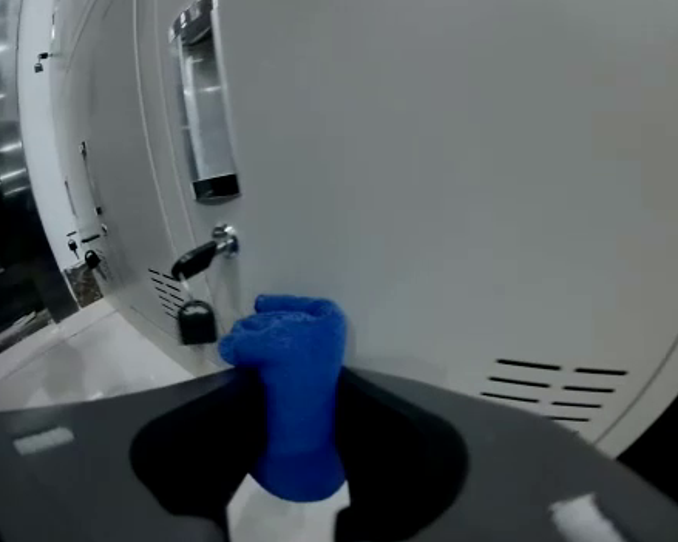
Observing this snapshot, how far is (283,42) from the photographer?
0.209ft

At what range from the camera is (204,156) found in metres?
0.100

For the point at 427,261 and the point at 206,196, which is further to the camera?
the point at 206,196

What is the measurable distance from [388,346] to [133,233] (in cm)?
25.6

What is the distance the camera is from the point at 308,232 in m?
0.098

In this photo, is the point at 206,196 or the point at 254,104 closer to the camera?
the point at 254,104

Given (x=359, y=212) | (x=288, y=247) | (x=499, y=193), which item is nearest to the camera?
(x=499, y=193)

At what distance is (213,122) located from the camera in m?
0.090

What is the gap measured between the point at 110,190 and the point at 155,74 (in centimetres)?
17.0

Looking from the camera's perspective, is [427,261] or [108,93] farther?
[108,93]

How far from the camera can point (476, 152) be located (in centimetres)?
6.2

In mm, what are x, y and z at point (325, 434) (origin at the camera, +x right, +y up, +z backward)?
(-4, -73, -94)

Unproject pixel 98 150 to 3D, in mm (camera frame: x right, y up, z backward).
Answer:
(-268, 137, -159)

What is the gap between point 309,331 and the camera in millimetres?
87

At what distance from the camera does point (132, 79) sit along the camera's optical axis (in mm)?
97

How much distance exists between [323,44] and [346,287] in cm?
9.6

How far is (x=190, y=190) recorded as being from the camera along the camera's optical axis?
11.7 centimetres

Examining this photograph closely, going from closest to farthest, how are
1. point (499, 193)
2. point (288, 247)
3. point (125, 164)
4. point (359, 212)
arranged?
point (499, 193)
point (359, 212)
point (288, 247)
point (125, 164)

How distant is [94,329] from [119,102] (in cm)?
52.3

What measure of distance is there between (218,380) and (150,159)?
15.8cm

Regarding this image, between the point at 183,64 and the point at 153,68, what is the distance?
1.49 inches

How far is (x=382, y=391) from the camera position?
77mm

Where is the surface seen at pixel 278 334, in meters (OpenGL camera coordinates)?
(-0.022, -0.024, -0.084)
